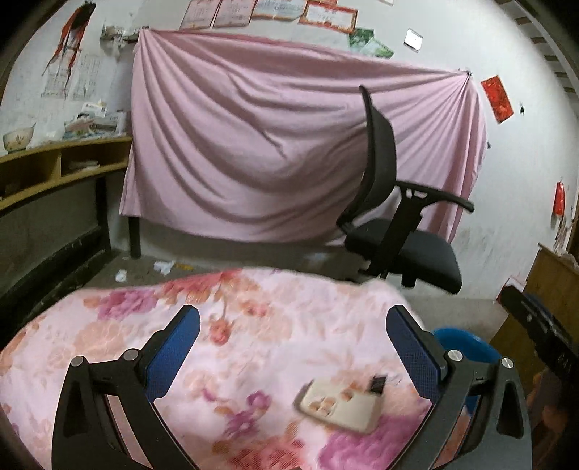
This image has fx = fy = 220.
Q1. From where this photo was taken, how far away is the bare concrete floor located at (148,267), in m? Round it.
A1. It's 1.08 m away.

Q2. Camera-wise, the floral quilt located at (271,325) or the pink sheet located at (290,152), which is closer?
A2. The floral quilt is in front.

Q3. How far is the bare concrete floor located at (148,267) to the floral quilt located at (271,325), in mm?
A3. My estimate is 1138 mm.

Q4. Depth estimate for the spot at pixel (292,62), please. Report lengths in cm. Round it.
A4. Somewhere near 74 cm.

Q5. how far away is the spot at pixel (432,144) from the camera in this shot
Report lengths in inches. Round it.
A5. Somewhere near 36 in.

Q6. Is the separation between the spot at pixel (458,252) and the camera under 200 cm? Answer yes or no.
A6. yes

